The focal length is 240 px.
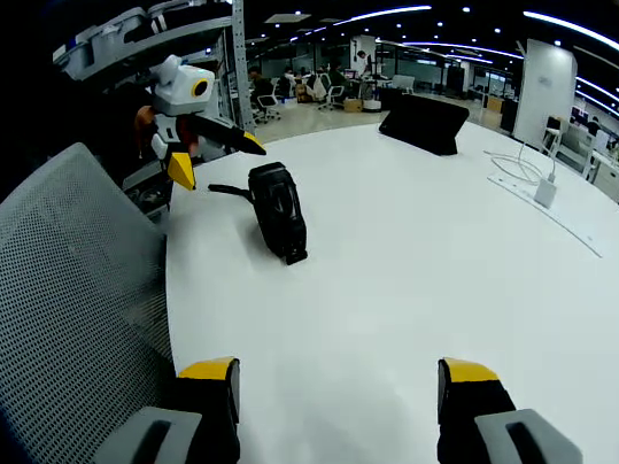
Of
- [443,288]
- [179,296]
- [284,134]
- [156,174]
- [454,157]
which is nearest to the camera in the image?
[443,288]

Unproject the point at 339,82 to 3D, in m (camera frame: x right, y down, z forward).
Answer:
(0.571, -3.251, 4.529)

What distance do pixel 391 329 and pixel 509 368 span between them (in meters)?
0.12

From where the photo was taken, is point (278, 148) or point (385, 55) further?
point (385, 55)

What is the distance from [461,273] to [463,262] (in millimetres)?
20

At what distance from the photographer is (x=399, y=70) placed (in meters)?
4.91

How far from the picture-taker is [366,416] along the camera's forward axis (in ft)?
0.42

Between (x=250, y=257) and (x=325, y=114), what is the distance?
4.63m

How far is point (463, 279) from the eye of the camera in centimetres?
21.2

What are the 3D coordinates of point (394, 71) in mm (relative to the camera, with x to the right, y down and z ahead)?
(2027, -4112, 4934)

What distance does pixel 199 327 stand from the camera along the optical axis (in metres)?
0.20

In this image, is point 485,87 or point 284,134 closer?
point 284,134

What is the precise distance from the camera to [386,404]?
5.24 inches

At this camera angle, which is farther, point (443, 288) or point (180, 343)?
point (443, 288)

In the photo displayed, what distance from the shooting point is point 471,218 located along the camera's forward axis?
0.29m

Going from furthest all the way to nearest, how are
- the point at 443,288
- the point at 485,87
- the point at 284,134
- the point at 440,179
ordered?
the point at 485,87
the point at 284,134
the point at 440,179
the point at 443,288

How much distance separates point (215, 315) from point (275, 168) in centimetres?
16.0

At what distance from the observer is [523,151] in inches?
23.19

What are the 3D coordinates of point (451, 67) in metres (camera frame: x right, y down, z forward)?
(3.636, -4.531, 4.581)

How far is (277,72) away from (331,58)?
1417 millimetres

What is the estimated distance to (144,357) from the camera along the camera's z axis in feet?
0.56

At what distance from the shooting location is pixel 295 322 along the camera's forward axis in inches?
7.84

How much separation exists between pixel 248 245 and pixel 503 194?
17.46 inches
